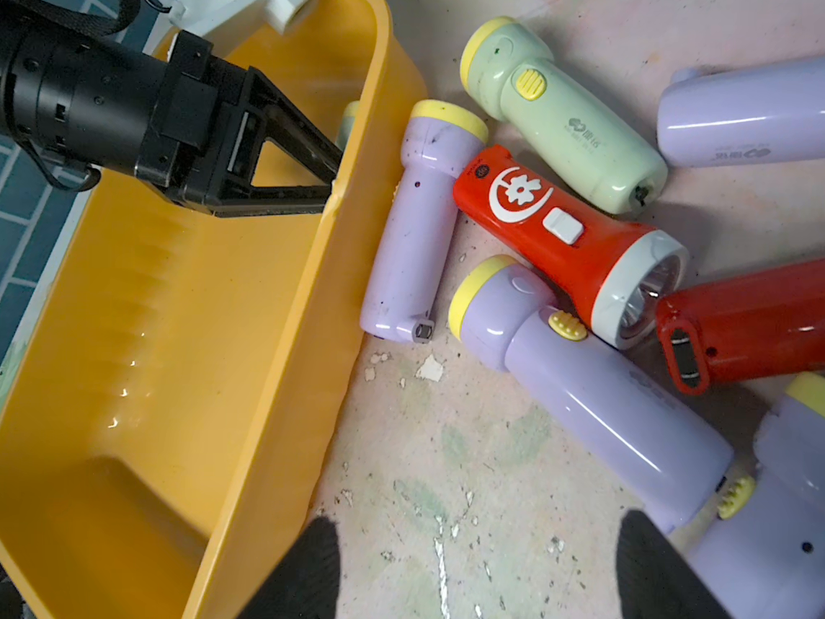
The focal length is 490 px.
Prompt: Suppose the glossy red plastic flashlight at pixel [613, 262] leans over sideways onto the lilac flashlight at pixel [445, 133]. Which side of the glossy red plastic flashlight at pixel [613, 262] should be propped, right or left, camera's view?
Response: Left

Prompt: Suppose the glossy red plastic flashlight at pixel [613, 262] leans over sideways onto the lilac flashlight at pixel [445, 133]. Which side of the glossy red plastic flashlight at pixel [613, 262] should be propped, left or right, camera's view?
Response: Left

Prompt: Hit the shallow orange-yellow plastic tray at pixel [162, 436] from its left side, as seen in the image: would it move toward the picture's middle?
Response: Yes

